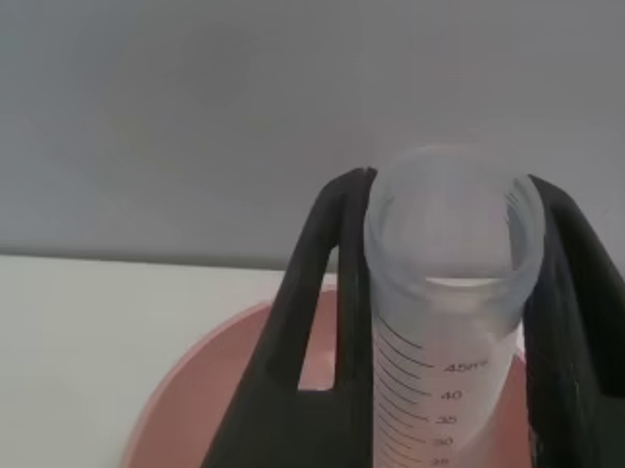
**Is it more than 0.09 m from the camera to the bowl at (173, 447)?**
Yes.

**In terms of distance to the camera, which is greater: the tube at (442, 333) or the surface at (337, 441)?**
The tube at (442, 333).

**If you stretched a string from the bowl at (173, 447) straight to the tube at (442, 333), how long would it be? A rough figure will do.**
0.14 m.

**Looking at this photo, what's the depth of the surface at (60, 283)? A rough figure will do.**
0.33 m.

